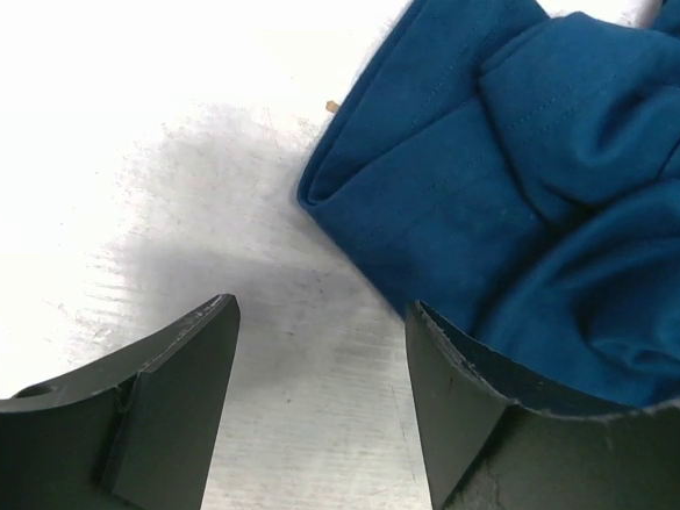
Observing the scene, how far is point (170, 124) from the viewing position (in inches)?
5.23

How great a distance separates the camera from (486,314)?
0.555ft

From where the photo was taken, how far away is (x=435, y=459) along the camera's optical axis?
10.5 centimetres

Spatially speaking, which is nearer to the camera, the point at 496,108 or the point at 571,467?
the point at 571,467

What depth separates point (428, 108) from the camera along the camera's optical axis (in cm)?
14.8

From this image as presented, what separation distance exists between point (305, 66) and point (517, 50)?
0.07 metres

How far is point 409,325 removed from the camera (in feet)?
0.46

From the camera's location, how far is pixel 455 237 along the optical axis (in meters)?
0.16

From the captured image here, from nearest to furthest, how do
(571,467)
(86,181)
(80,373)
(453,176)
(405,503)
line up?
(571,467) → (80,373) → (86,181) → (453,176) → (405,503)

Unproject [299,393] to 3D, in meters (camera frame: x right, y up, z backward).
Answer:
(-0.015, -0.050, -0.165)

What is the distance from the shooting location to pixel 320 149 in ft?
0.47

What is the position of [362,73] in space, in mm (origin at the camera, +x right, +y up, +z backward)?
(7, 57, -144)

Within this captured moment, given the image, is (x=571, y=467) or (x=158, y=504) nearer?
(x=571, y=467)

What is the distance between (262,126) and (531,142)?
0.09 metres

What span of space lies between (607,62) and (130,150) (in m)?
0.15

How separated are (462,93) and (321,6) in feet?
0.17

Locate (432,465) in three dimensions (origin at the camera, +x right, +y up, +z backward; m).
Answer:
(0.022, -0.049, -0.106)

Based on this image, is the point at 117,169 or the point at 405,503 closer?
the point at 117,169

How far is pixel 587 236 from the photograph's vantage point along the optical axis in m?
0.15

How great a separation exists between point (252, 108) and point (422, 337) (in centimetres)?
8.3

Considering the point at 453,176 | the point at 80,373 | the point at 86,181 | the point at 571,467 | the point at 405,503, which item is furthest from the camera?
the point at 405,503

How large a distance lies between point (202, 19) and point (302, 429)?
0.14 meters

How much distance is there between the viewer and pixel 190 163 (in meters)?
0.14
